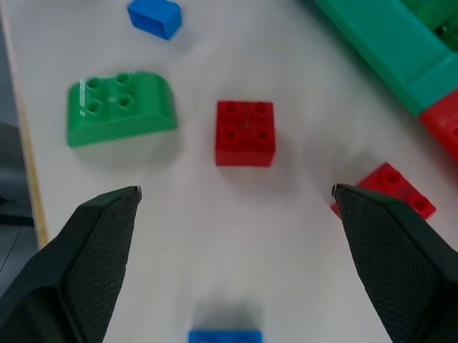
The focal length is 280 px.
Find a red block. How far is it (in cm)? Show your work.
Location: (245, 126)
Edge pixels: (244, 165), (246, 102)
Span in pixels = sqrt((246 - 244)**2 + (165 - 102)**2) = 63 px
Physical span ~ 3.5 cm
Distance = focal length * physical span / span in pixels = 280 * 3.5 / 63 = 15.6 cm
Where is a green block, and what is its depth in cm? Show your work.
Location: (123, 105)
Edge pixels: (68, 115), (172, 96)
Span in pixels = sqrt((172 - 68)**2 + (115 - 96)**2) = 106 px
Physical span ~ 6.0 cm
Distance = focal length * physical span / span in pixels = 280 * 6.0 / 106 = 15.8 cm
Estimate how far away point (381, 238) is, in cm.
7.5
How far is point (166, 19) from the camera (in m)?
0.190
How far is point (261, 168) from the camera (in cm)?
16.0
